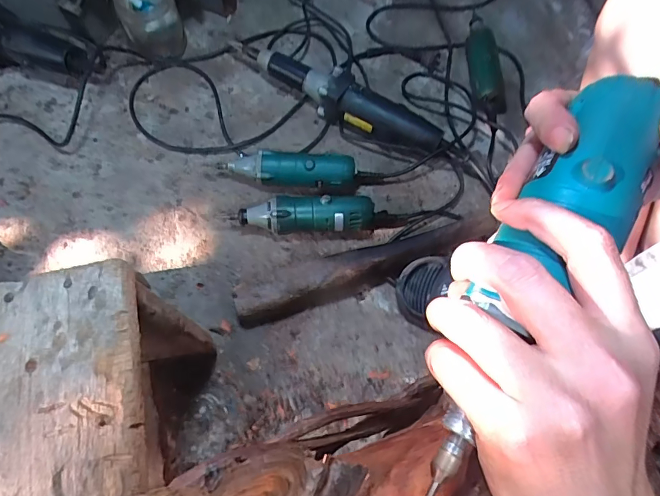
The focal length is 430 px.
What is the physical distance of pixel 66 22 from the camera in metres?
0.683

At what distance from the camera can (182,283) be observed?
0.617 metres

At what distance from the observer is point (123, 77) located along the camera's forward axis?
732 mm

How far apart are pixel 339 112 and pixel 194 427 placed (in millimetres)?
523

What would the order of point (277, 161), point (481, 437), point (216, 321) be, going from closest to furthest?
point (481, 437) < point (216, 321) < point (277, 161)

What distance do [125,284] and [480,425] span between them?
25.4cm

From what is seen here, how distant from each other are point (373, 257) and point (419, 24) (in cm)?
55.2

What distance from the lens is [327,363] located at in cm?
58.6

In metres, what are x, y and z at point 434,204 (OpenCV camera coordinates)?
(0.168, -0.069, 0.687)

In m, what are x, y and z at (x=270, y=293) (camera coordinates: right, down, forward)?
(-0.078, 0.060, 0.568)

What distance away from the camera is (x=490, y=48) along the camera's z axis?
29.11 inches

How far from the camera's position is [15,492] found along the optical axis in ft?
0.836

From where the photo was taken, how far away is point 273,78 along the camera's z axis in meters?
0.757

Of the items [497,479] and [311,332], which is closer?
[497,479]

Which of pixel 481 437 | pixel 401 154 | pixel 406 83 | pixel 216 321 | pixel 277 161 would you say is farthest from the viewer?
pixel 406 83

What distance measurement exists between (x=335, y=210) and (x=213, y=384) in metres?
0.290

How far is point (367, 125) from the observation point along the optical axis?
70.2 centimetres

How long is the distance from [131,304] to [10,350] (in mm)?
79

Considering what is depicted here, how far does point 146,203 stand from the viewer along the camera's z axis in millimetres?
652

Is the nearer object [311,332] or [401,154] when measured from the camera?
[311,332]

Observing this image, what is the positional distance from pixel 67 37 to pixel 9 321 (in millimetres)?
586

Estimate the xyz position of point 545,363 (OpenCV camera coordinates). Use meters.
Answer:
(0.078, 0.042, 0.155)

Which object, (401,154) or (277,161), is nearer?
(277,161)
